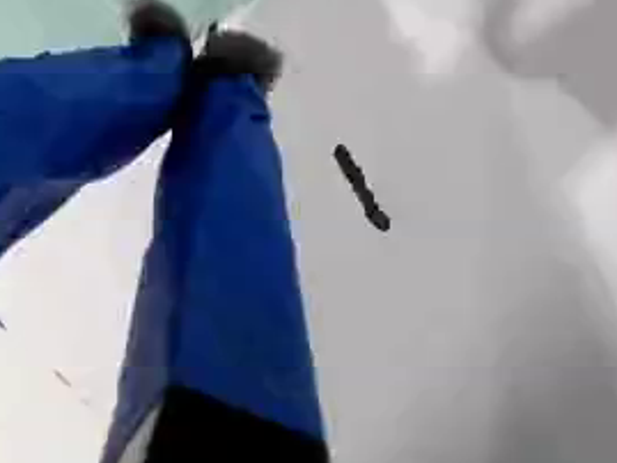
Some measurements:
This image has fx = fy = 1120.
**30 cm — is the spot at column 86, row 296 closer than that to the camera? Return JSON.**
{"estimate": true}

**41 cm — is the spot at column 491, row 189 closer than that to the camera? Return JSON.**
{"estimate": true}

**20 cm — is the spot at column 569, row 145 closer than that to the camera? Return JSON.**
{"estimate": true}

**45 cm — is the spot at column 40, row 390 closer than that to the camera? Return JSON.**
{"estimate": true}

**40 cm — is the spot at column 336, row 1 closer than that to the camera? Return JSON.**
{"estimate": true}

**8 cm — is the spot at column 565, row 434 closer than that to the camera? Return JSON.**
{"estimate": false}

